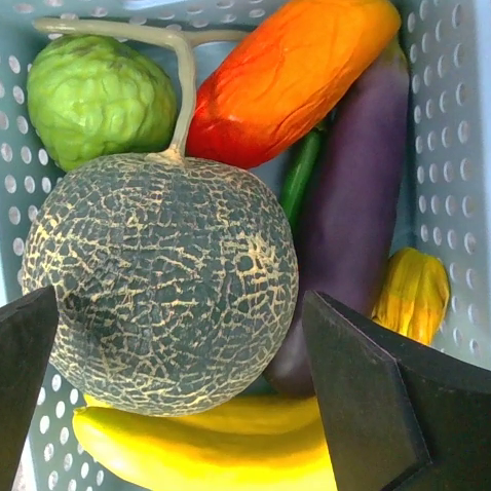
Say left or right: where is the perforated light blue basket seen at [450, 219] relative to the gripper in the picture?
right

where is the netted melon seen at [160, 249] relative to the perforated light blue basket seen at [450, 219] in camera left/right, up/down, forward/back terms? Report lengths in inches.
4.7 inches left; 0.5 inches down; 1.5 inches back

